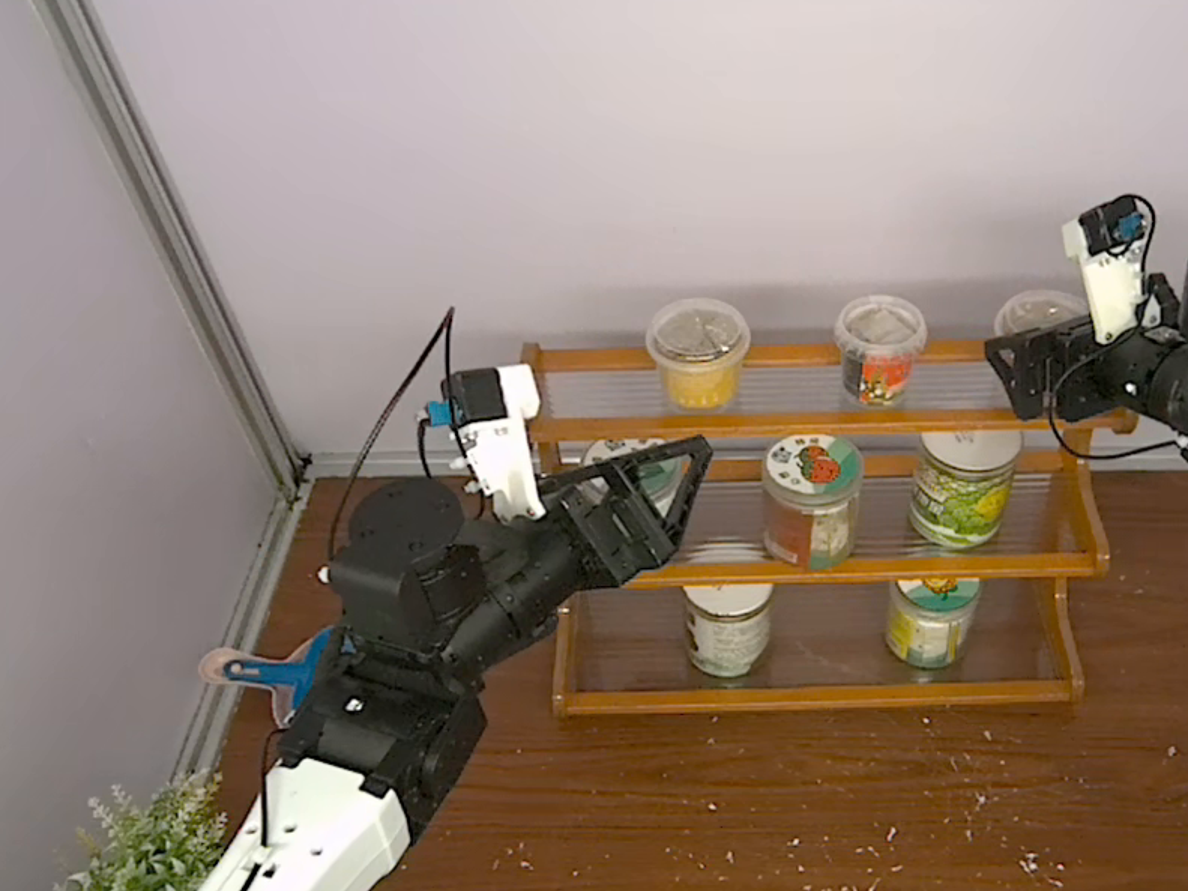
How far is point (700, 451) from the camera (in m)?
0.65
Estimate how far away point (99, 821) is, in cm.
75.0
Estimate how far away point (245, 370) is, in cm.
115.1
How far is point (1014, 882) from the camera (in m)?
0.92
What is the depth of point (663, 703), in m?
1.01
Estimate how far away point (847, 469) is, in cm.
89.4
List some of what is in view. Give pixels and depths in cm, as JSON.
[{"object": "red seed cup", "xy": [879, 335], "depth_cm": 84.1}, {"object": "yellow seed cup", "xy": [697, 343], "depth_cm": 83.7}, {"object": "strawberry lid seed jar", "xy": [813, 480], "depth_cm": 88.8}, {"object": "teal-lid jar", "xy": [928, 624], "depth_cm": 99.7}, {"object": "white-lid jar", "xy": [727, 622], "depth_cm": 96.8}, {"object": "small green potted plant", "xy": [141, 851], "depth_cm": 75.7}]
